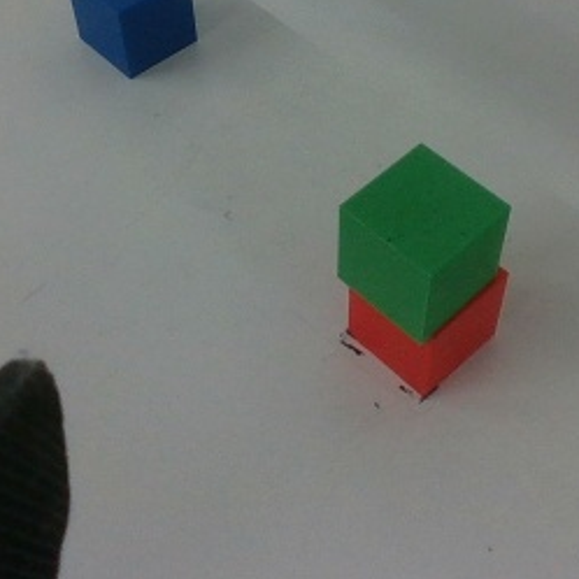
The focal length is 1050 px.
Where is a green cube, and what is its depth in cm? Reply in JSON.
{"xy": [426, 219], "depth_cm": 41.9}
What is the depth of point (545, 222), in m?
0.550
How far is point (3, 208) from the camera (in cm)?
54.7
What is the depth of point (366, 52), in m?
0.633
